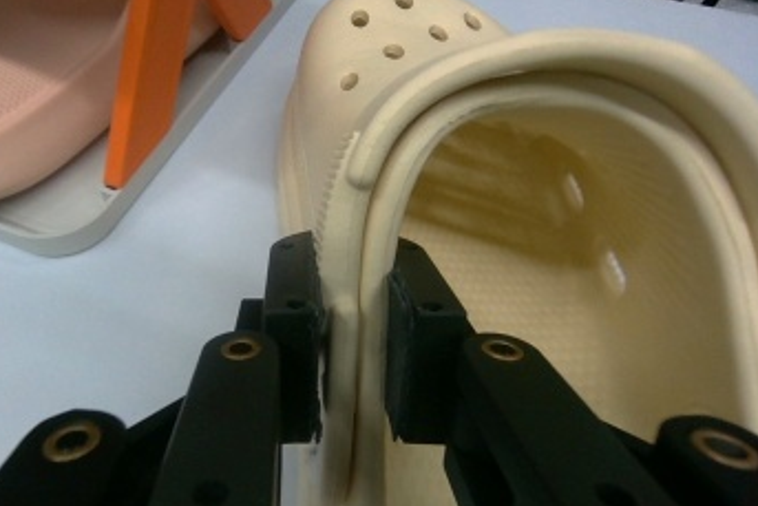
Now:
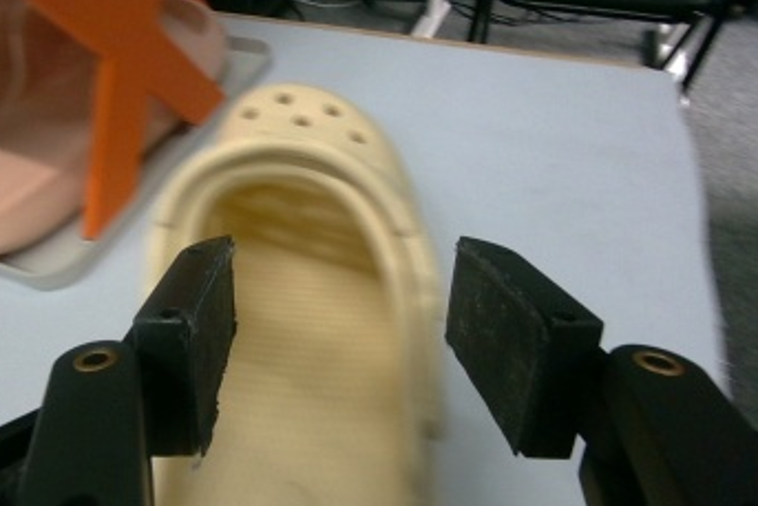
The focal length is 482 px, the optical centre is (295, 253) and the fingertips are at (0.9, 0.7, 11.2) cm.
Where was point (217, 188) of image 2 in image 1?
[445, 125]
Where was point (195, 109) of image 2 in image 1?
[244, 15]
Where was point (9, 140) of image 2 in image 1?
out of view
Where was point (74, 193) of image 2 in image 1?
[85, 119]
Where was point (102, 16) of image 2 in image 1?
out of view
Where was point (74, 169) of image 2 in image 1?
[86, 84]
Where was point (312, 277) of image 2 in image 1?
[445, 251]
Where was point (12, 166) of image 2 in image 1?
out of view
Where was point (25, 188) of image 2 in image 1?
[20, 109]
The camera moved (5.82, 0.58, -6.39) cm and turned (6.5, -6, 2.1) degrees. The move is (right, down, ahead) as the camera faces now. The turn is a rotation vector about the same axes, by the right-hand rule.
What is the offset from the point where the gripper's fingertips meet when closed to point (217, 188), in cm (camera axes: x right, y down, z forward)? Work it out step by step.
Same point in image 1: (445, 125)
Lens distortion: small
Without the rotation = (445, 125) rotated by (-6.5, 6, -2.1) degrees = (494, 172)
Shift in x = 494 − 217 = 277 px
Pixels from centre = 494 − 295 = 199 px
Depth = (focal length × move right − pixels from centre × move ahead) ÷ shift = (482 × 5.82 − 199 × (-6.39)) ÷ 277 = (2805.24 − (-1271.61)) ÷ 277 = 4076.85 ÷ 277 = 14.7 cm
Right of the camera = (x − centre x) × depth ÷ focal length = (217 − 295) × 14.7 ÷ 482 = -2.4 cm
Down from the camera = (y − centre y) × depth ÷ focal length = (188 − 253) × 14.7 ÷ 482 = -2.0 cm
Offset = (right, down, depth) − fingertips = (-2.4, -2.0, 14.7) − (0.9, 0.7, 11.2) = (-3.3, -2.7, 3.5) cm
If I closed now, would that point be between the fingertips? no
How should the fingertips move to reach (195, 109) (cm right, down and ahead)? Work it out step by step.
Same point in image 1: (244, 15)
Lens distortion: small
Without the rotation = (244, 15) rotated by (-6.5, 6, -2.1) degrees = (289, 82)
Shift in x = 289 − 195 = 94 px
Pixels from centre = 289 − 295 = -6 px
Depth = (focal length × move right − pixels from centre × move ahead) ÷ shift = (482 × 5.82 − (-6) × (-6.39)) ÷ 94 = (2805.24 − 38.34) ÷ 94 = 2766.9 ÷ 94 = 29.4 cm
Right of the camera = (x − centre x) × depth ÷ focal length = (195 − 295) × 29.4 ÷ 482 = -6.1 cm
Down from the camera = (y − centre y) × depth ÷ focal length = (109 − 253) × 29.4 ÷ 482 = -8.8 cm
Offset = (right, down, depth) − fingertips = (-6.1, -8.8, 29.4) − (0.9, 0.7, 11.2) = (-7.0, -9.5, 18.2) cm
If I closed now, would that point be between the fingertips? no
